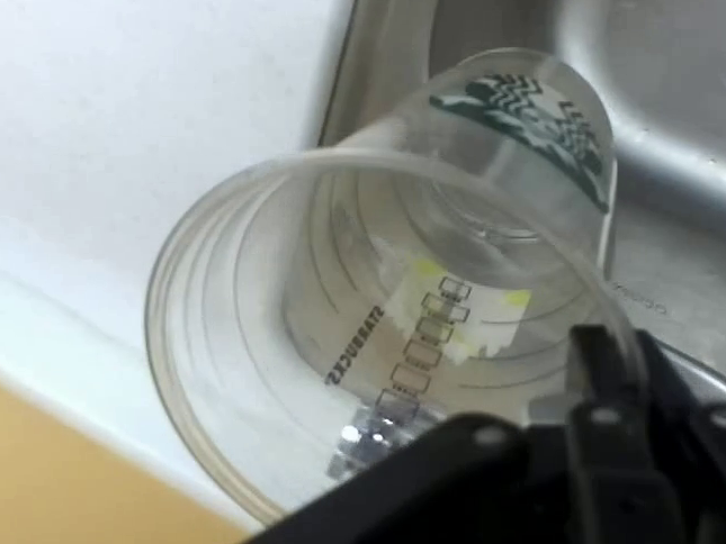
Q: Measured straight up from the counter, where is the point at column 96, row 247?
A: Its height is 0.0 centimetres.
